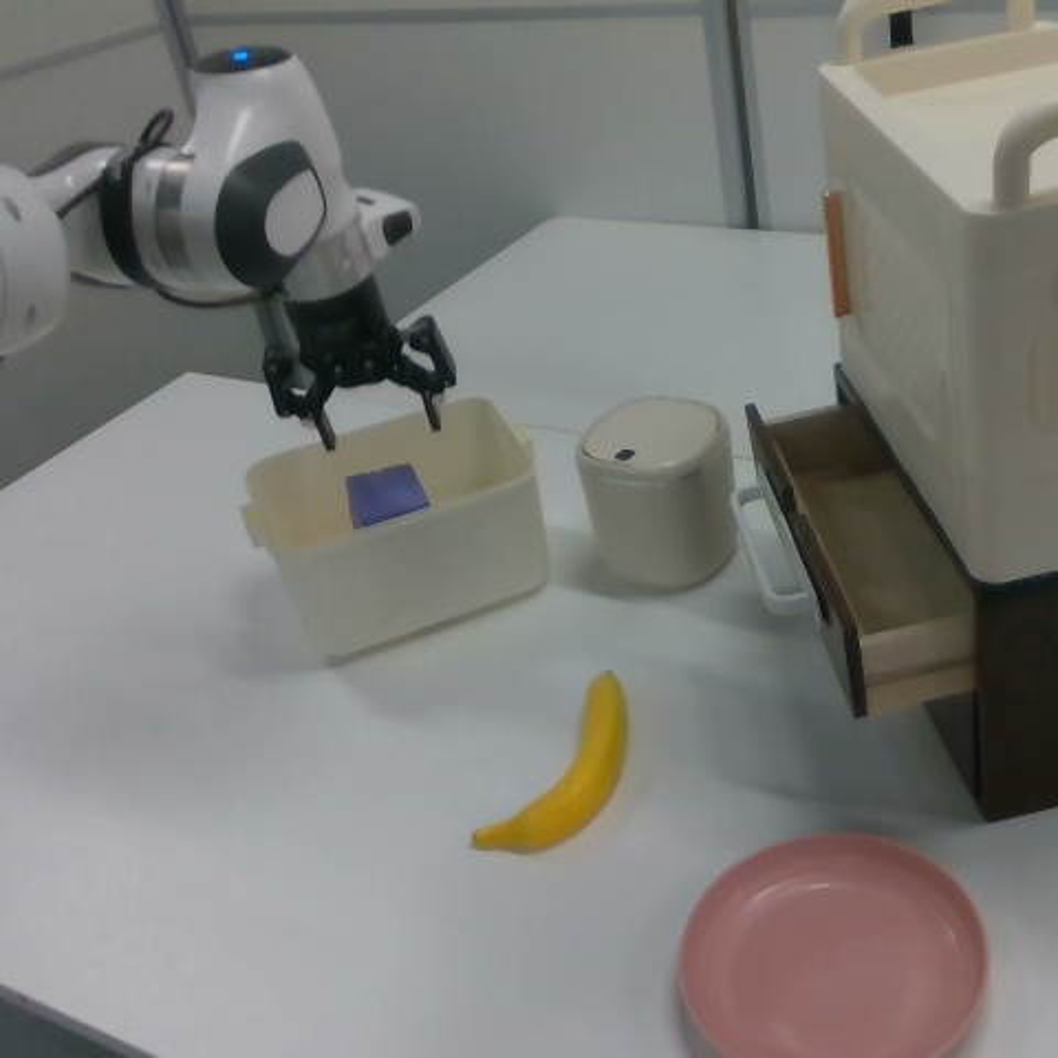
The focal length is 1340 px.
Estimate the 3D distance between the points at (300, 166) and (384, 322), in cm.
18.2
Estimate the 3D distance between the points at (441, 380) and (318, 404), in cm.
10.6
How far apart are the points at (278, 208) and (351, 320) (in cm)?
15.8
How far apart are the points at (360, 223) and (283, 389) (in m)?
0.169
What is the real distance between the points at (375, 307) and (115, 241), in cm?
21.6
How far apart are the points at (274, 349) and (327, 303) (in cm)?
9.2
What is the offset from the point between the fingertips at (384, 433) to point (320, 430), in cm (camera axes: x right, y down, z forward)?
-4.9, 0.0, -2.6
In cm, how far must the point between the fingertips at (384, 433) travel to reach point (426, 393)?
6.6
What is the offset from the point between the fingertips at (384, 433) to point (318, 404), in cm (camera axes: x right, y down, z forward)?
-4.5, -2.1, -4.6
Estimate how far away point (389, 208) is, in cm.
105.4
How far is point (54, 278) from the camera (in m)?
0.715
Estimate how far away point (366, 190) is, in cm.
108.6
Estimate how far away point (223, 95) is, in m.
0.908
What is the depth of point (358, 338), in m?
1.066
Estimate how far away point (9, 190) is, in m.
0.695
